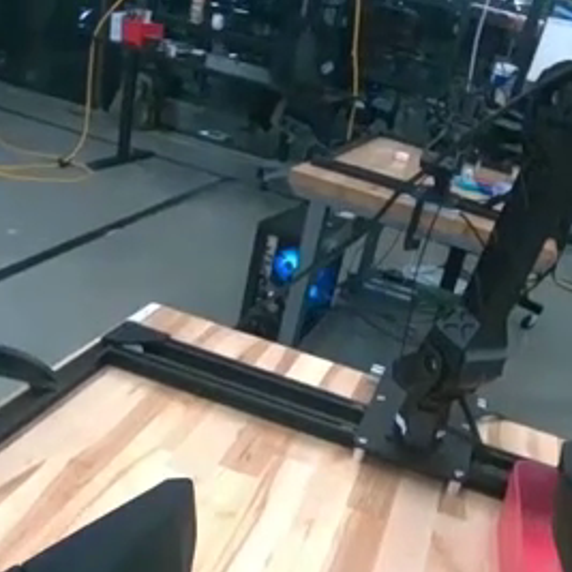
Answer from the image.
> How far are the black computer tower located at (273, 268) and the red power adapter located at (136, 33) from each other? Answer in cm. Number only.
291.0
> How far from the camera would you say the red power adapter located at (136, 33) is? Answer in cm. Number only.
462.7
